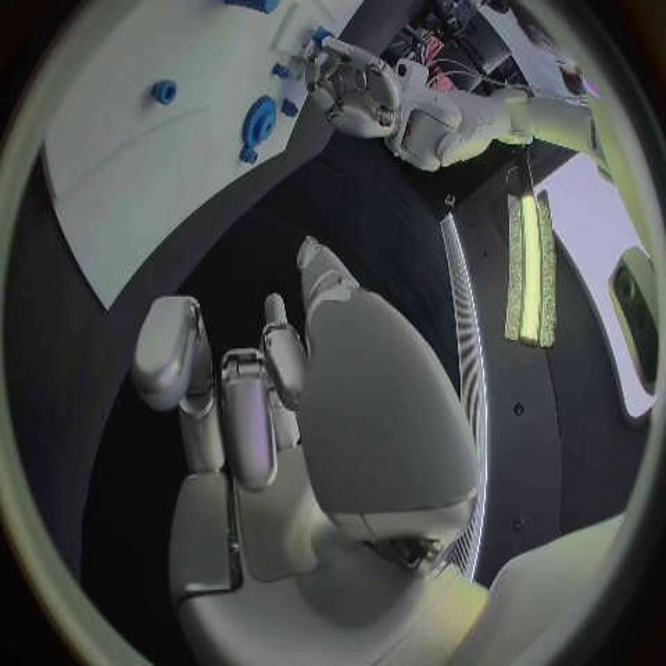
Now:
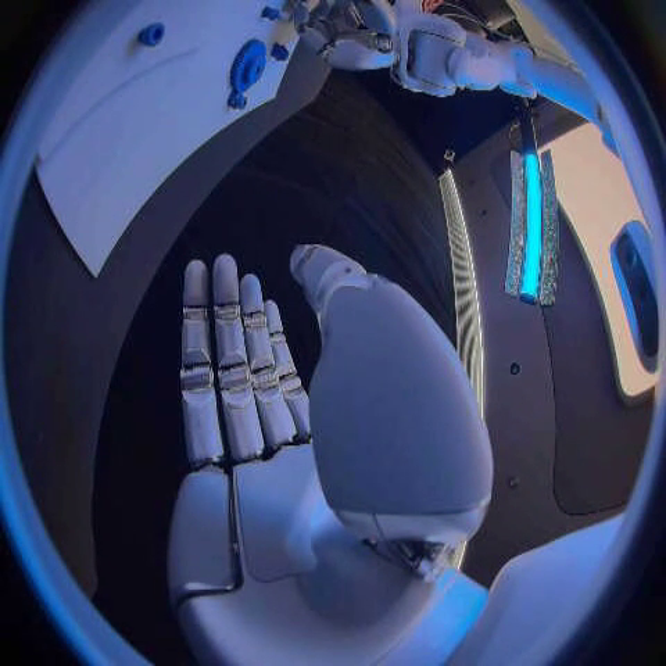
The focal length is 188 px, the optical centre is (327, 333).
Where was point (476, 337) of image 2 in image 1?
[479, 378]
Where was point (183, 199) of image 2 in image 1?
[194, 243]
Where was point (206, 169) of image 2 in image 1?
[216, 217]
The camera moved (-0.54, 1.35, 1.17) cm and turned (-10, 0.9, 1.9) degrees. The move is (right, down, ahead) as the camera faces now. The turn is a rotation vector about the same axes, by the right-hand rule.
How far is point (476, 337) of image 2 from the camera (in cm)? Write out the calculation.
In image 1: (479, 378)
Lens distortion: too large to triangulate
Estimated depth ≈ 130.1 cm
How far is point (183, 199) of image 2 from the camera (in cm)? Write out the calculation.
In image 1: (194, 243)
Lens distortion: too large to triangulate
Estimated depth ≈ 20.3 cm
